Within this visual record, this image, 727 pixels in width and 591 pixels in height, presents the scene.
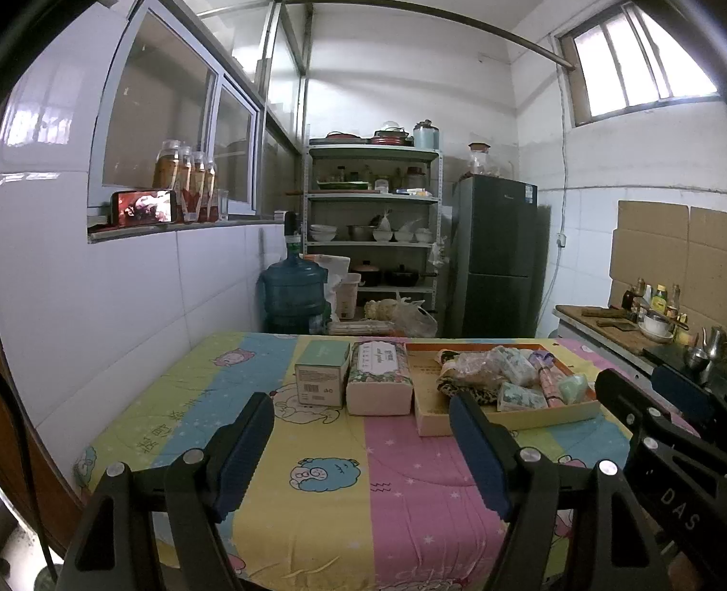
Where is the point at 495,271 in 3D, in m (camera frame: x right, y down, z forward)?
(0.965, -0.187, 2.002)

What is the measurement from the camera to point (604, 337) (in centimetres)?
85.5

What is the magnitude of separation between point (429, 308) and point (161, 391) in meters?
2.06

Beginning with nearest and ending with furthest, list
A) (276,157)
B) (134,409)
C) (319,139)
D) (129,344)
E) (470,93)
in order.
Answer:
(134,409)
(129,344)
(276,157)
(319,139)
(470,93)

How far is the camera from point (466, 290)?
203.2 centimetres

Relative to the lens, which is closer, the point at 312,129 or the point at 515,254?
the point at 515,254

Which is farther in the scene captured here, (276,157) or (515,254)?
(515,254)

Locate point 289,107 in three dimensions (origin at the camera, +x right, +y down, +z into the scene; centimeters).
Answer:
(-57.3, -149.7, 193.2)

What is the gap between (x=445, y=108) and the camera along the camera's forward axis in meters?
2.20

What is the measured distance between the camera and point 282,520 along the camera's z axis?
0.20m

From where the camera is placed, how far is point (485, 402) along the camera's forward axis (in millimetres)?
385

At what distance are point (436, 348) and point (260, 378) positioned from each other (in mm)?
324

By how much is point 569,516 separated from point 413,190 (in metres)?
2.24

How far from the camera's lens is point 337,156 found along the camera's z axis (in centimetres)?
220.3

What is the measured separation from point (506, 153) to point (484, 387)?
2676mm

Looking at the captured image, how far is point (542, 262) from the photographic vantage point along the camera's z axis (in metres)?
2.05

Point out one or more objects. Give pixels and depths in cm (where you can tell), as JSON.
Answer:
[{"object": "green-topped box", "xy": [321, 374], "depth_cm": 38.0}, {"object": "table", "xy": [328, 534], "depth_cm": 19.2}, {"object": "dark fridge", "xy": [498, 261], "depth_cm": 198.4}, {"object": "floral tissue pack", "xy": [378, 378], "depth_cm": 36.3}, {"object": "shelf rack", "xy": [373, 244], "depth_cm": 212.5}, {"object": "water jug", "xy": [294, 295]}]

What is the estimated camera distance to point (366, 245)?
2.12 m
